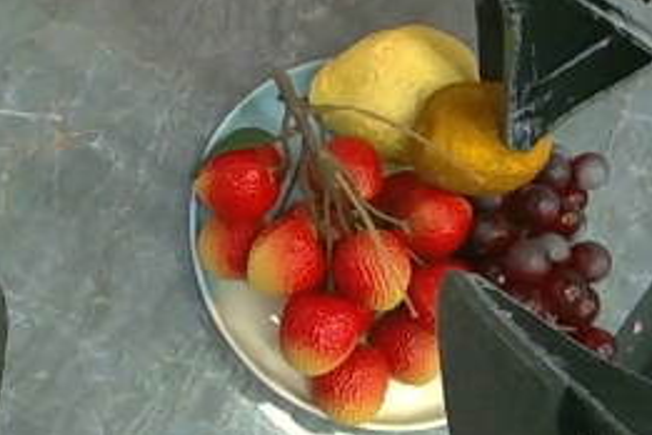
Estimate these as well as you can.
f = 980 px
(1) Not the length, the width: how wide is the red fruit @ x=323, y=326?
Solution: 3.4 cm
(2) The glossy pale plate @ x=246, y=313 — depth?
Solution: 50.5 cm
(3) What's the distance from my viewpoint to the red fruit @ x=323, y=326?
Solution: 45.0 cm
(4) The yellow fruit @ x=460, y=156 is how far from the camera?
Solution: 46.1 cm
